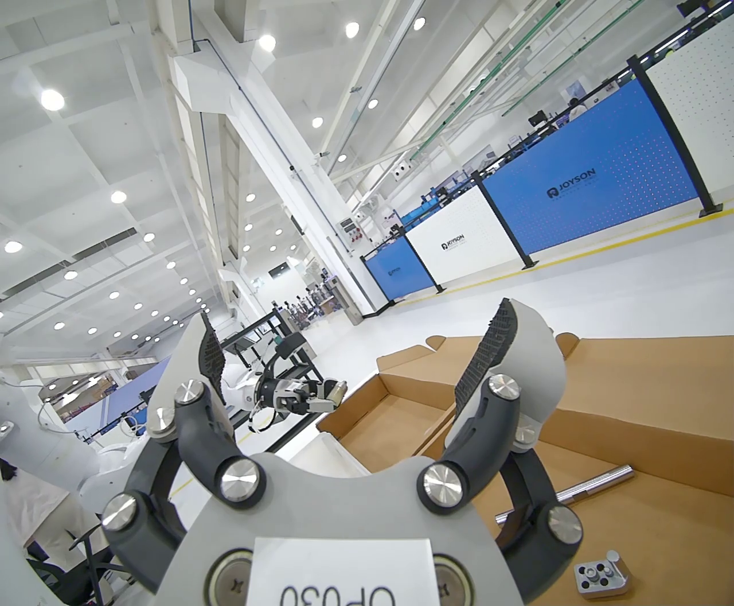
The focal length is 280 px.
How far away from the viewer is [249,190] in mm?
4448

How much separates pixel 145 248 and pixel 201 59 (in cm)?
334.3

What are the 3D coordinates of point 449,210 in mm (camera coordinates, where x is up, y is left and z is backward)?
(845, -978, -2918)

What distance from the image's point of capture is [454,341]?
783 millimetres

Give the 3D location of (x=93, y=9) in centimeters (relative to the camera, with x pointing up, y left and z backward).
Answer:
(232.6, 216.7, -196.4)

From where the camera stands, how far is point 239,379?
1.888ft

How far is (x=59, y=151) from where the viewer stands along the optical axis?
266.1cm

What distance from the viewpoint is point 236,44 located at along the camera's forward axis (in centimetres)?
267.8

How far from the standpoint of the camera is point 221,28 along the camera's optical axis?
2.605m

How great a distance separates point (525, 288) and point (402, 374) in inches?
84.23

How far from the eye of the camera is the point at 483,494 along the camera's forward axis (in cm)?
35.0

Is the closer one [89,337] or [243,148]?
[243,148]

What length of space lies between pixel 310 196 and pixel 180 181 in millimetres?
2390

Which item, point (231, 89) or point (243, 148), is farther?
point (243, 148)

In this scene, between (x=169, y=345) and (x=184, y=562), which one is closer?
(x=184, y=562)

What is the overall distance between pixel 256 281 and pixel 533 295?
463.6 cm

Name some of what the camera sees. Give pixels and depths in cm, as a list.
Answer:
- rod (597, 481): 26.7 cm

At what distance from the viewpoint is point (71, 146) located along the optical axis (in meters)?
2.724
